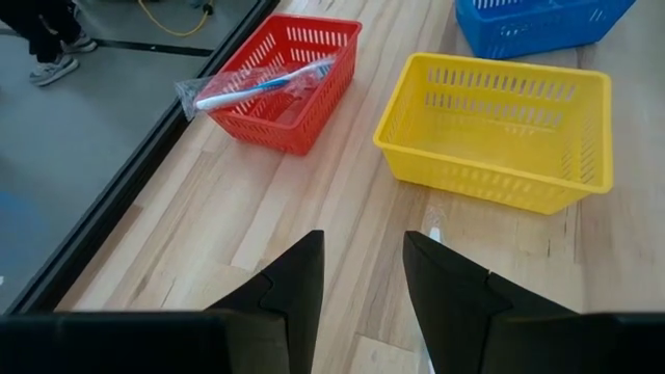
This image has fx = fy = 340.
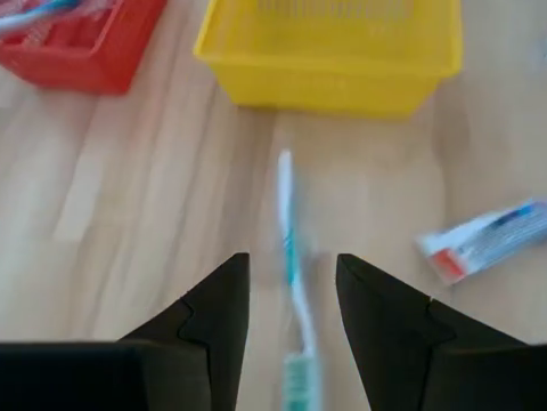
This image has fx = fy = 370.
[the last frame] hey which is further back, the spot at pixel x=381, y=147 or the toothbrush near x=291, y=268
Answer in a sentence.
The spot at pixel x=381, y=147 is the more distant one.
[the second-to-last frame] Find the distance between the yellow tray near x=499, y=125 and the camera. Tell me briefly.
Around 30.7 cm.
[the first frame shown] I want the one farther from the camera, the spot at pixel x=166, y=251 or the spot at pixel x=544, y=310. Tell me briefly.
The spot at pixel x=166, y=251, I'd say.
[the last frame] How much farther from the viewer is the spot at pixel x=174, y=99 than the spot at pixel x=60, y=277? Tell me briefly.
Roughly 5.0 cm farther from the camera.
